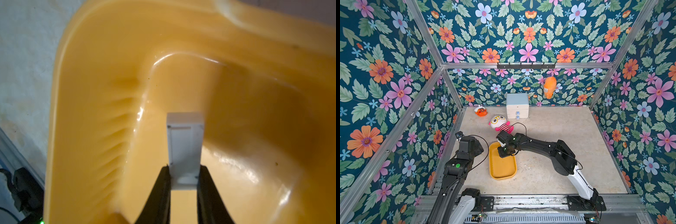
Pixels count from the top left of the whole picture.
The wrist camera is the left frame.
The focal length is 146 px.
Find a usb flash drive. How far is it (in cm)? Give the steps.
Position in the image: (184, 142)
Edge pixels: (168, 151), (201, 151)
Apparent span = 201 - 168 = 33 px
Physical span ~ 1.7 cm
Depth = focal length * physical span / apparent span = 146 * 1.7 / 33 = 7.5 cm
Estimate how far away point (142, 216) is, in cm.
5.8
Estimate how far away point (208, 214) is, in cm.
6.1
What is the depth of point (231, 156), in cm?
10.7
